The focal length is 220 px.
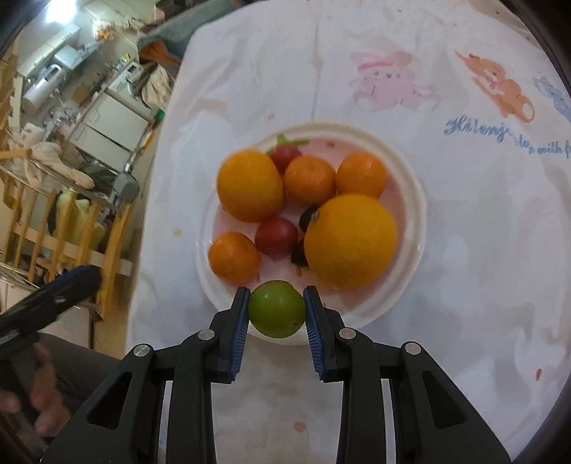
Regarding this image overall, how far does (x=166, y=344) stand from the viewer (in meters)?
0.194

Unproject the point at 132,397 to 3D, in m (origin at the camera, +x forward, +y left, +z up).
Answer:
(0.041, 0.043, -0.047)

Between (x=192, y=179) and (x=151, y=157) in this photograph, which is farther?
(x=151, y=157)

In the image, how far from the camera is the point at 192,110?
0.301 meters

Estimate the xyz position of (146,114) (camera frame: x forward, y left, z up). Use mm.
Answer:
(1970, 1548, 1464)

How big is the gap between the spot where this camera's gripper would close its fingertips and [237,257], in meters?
0.051

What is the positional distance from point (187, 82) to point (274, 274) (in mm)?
377

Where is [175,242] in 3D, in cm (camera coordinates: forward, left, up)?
(22.0, 10.9, -0.6)

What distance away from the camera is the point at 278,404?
0.139 m

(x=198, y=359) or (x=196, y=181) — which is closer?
(x=198, y=359)

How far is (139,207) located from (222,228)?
1.593 m

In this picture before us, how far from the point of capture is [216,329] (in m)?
0.083

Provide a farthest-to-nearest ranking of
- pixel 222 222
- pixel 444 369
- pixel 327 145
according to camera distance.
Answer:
1. pixel 222 222
2. pixel 327 145
3. pixel 444 369

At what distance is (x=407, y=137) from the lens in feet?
0.531

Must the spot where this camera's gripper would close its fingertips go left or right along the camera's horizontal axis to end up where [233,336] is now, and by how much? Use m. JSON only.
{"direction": "left", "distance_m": 0.018}

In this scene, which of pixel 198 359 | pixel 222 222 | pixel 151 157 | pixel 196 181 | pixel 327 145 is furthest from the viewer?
pixel 151 157

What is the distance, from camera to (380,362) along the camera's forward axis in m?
0.065

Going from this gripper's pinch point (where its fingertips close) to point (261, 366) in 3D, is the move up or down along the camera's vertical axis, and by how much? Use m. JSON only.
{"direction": "down", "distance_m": 0.068}

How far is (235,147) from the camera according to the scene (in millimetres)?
252

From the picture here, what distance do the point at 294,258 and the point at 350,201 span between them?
6.8 cm

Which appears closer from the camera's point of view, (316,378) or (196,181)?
(316,378)

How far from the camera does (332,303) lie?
0.495 ft

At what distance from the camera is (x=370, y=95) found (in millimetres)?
194

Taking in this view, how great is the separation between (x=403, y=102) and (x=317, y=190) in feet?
0.491

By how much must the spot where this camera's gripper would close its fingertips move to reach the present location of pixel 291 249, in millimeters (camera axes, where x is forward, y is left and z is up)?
(43, -10, 27)

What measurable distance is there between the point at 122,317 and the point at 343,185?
5.226ft

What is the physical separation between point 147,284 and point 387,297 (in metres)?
0.247
